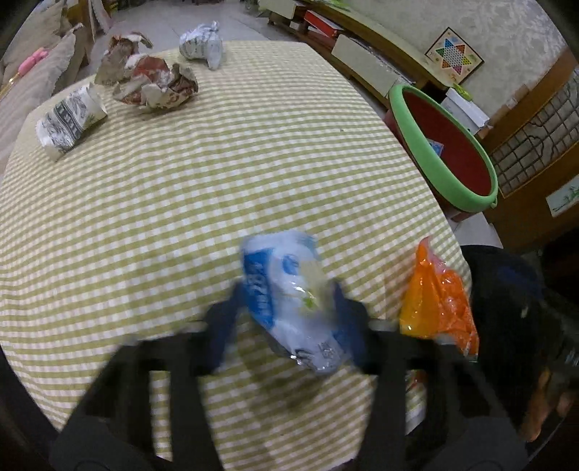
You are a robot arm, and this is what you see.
- Where along the depth axis is the point at 345,236, counting from the camera? Measure in millimetres. Number only.
= 174
- Estimate depth: the point at 360,86. Measure in millimetres. Number only.
= 1127
- Depth estimate for the point at 120,262, please. Measure in millimetres. Number only.
= 122
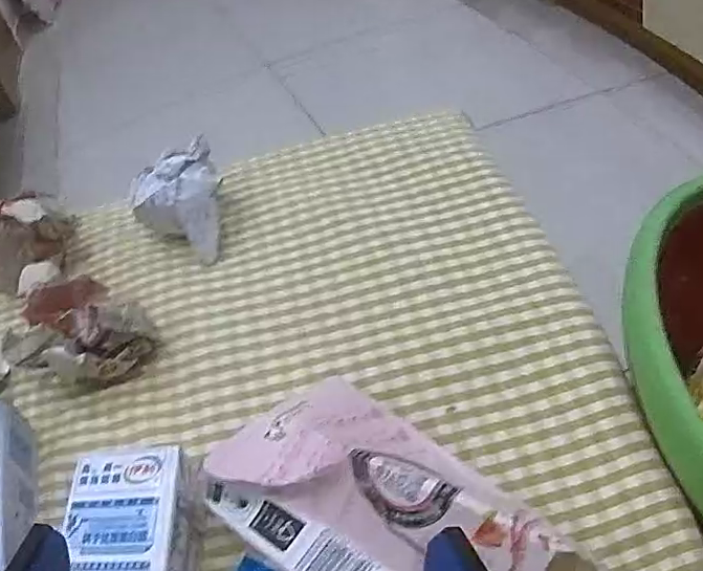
- Where along the depth axis is the point at 596,79, counting from the camera? Measure in millimetres. Number only.
= 1324
- Estimate depth: the point at 565,380. Measure in millimetres. Number only.
= 296
- Depth estimate for the point at 267,311, please. Measure in millimetres. Number only.
= 361
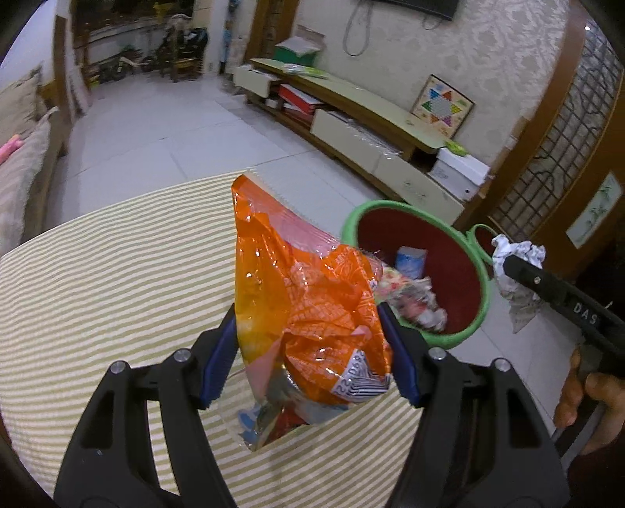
- Where along the depth axis is the point at 125,213, counting from the camera? Measure in millimetres. Number only.
= 265
- Estimate depth: the point at 249,88. Measure in millimetres. Number only.
= 1419
- Depth estimate for the point at 347,357, please. Measure in millimetres. Number only.
= 81
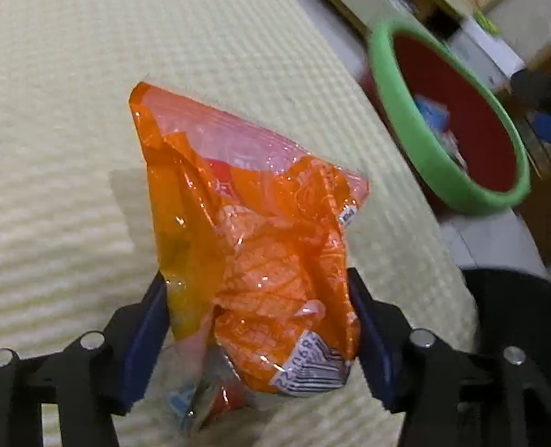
- Where along the depth axis is the point at 239,351, counting from the camera? Measure in millimetres. Number only.
= 87
- Estimate depth: the point at 485,45. Measure in millimetres. Number only.
= 823
- Depth estimate for the point at 193,27, please. Measure in millimetres. Number only.
= 213
